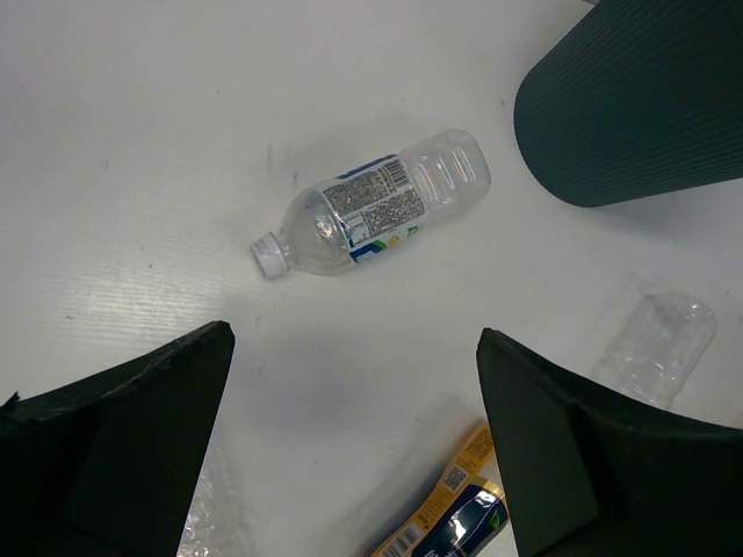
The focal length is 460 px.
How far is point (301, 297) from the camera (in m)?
0.372
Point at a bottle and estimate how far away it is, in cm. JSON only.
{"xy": [360, 214], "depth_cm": 32.5}
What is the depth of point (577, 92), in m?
0.359
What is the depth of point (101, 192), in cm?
33.3
